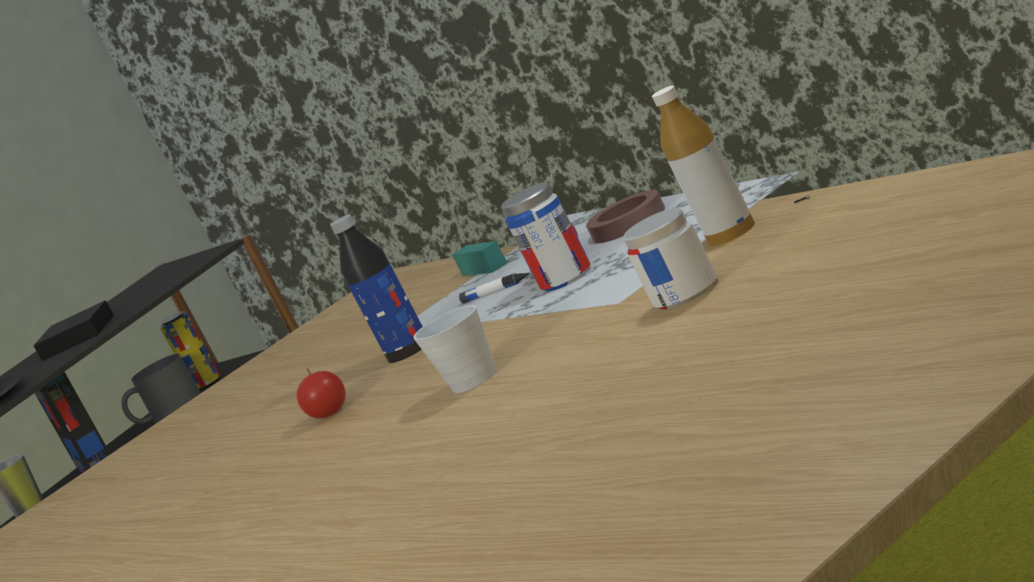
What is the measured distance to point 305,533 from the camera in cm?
267.4

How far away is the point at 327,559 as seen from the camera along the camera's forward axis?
2.547m

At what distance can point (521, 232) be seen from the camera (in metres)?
3.147

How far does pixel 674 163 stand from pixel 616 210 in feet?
1.277

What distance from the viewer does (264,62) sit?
6.648 m

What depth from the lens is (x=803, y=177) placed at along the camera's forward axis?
5836 millimetres

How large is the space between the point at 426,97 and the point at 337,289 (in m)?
0.780

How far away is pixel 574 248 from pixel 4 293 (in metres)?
3.680

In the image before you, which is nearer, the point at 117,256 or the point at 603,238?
the point at 603,238

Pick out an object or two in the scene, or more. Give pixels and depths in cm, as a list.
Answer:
- jar [669, 258]: 279.4 cm
- block [479, 258]: 344.7 cm

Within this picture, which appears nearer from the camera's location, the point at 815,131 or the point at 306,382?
the point at 306,382

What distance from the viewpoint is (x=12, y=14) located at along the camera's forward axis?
22.133ft

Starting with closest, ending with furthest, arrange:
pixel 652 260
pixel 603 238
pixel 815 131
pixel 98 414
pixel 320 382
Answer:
pixel 652 260
pixel 320 382
pixel 603 238
pixel 815 131
pixel 98 414

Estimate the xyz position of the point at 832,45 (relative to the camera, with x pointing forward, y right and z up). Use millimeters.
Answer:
(5616, 734, 571)

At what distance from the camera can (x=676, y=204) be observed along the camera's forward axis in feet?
10.807

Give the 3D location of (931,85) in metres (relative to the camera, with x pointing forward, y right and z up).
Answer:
(5.521, 0.948, 0.470)

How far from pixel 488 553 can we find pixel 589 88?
12.563ft

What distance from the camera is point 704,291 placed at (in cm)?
281.5
